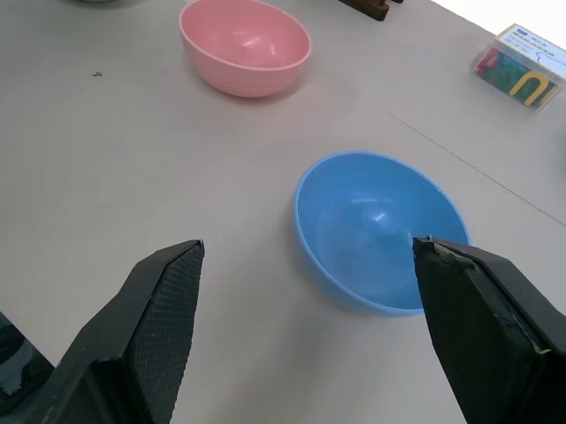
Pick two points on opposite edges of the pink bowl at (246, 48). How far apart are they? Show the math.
Real size ≈ 13.0 cm
Edges: (185, 48), (310, 48)
Apparent size = 310 - 185 = 125 px
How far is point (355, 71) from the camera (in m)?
0.45
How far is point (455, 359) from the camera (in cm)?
7.7
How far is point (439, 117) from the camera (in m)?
0.44
